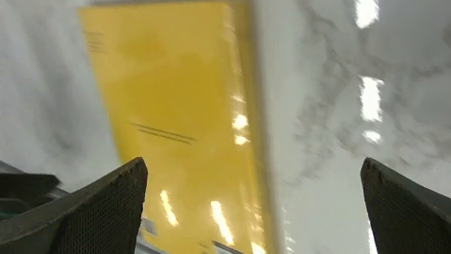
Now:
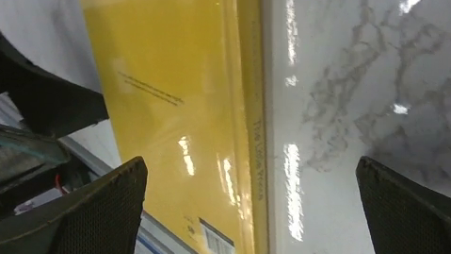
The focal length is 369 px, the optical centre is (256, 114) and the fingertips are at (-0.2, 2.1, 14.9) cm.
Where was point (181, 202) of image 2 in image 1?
[196, 230]
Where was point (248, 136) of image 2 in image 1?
[255, 162]
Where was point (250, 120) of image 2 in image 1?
[255, 148]
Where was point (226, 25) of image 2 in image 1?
[229, 77]
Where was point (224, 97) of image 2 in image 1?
[232, 133]
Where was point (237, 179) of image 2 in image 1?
[248, 200]
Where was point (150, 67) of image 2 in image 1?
[163, 115]
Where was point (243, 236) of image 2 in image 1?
[255, 249]
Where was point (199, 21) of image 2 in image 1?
[207, 76]
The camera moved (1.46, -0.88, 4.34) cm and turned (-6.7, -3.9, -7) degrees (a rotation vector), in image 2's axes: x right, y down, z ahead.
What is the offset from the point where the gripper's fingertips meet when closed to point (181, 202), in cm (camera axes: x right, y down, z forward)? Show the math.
In image 1: (196, 230)
Lens distortion: small
Corrected for the turn = (196, 230) rotated by (6.7, 3.9, 7) degrees = (212, 177)
Shift in x = 212 − 181 = 31 px
Pixels from centre = 212 − 256 = -44 px
Depth = (focal length × move right − pixels from centre × move ahead) ÷ shift = (369 × 1.46 − (-44) × 4.34) ÷ 31 = (538.74 − (-190.96)) ÷ 31 = 729.7 ÷ 31 = 23.5 cm
Right of the camera = (x − centre x) × depth ÷ focal length = (181 − 256) × 23.5 ÷ 369 = -4.8 cm
Down from the camera = (y − centre y) × depth ÷ focal length = (202 − 114) × 23.5 ÷ 369 = 5.6 cm
From the fingertips = (right, down, depth) − fingertips = (-4.8, 5.6, 23.5) − (-0.2, 2.1, 14.9) = (-4.6, 3.5, 8.6) cm
Would the fingertips close on that exact spot? no
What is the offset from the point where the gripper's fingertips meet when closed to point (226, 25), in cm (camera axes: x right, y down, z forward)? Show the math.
In image 1: (229, 77)
Lens distortion: small
Corrected for the turn = (229, 77) rotated by (6.7, 3.9, 7) degrees = (261, 31)
Shift in x = 261 − 226 = 35 px
Pixels from centre = 261 − 256 = 5 px
Depth = (focal length × move right − pixels from centre × move ahead) ÷ shift = (369 × 1.46 − 5 × 4.34) ÷ 35 = (538.74 − 21.7) ÷ 35 = 517.04 ÷ 35 = 14.8 cm
Right of the camera = (x − centre x) × depth ÷ focal length = (226 − 256) × 14.8 ÷ 369 = -1.2 cm
Down from the camera = (y − centre y) × depth ÷ focal length = (25 − 114) × 14.8 ÷ 369 = -3.6 cm
From the fingertips = (right, down, depth) − fingertips = (-1.2, -3.6, 14.8) − (-0.2, 2.1, 14.9) = (-1.0, -5.7, -0.1) cm
Would the fingertips close on that exact spot? no
